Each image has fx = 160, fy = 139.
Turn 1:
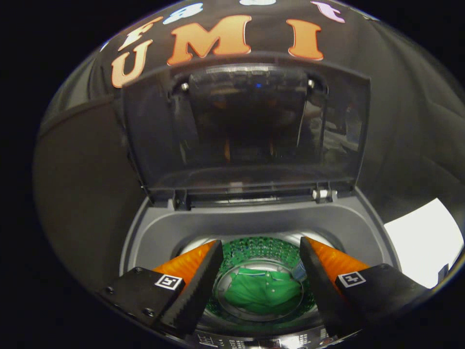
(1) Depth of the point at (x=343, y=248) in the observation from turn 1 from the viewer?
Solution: Relative to the camera, the point at (x=343, y=248) in the observation from turn 1 sits at a depth of 18.9 centimeters.
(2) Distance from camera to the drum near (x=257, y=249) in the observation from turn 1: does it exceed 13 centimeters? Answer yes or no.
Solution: yes
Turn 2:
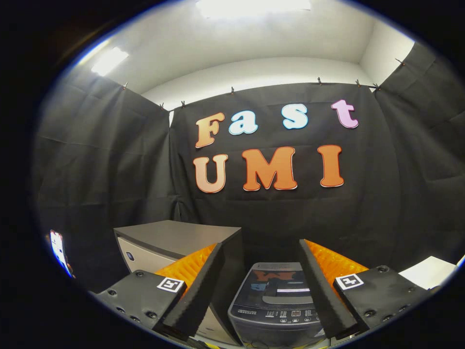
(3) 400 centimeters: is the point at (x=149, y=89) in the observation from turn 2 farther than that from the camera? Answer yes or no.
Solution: no
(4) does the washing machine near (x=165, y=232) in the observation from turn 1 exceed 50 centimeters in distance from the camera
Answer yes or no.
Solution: no
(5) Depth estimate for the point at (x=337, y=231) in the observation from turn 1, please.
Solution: The point at (x=337, y=231) in the observation from turn 1 has a depth from the camera of 21.1 centimeters.
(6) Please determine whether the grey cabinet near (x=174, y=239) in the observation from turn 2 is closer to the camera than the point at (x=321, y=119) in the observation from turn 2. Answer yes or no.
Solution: yes
